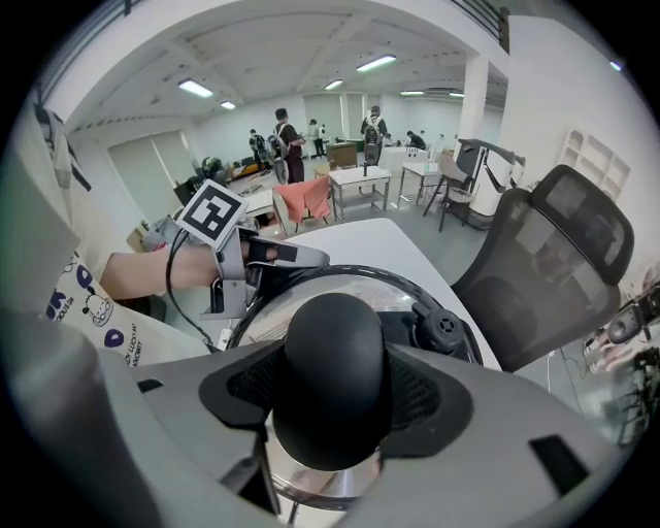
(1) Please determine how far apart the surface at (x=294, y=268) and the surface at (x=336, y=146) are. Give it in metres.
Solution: Roughly 4.835 m.
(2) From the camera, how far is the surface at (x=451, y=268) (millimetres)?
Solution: 1358 mm.
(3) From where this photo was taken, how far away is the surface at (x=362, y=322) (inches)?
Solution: About 3.3 in.
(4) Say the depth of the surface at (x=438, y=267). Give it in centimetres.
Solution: It's 138.3 cm away.
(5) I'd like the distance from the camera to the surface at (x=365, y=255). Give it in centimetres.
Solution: It's roughly 50.4 cm from the lens.
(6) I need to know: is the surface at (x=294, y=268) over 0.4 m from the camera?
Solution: no
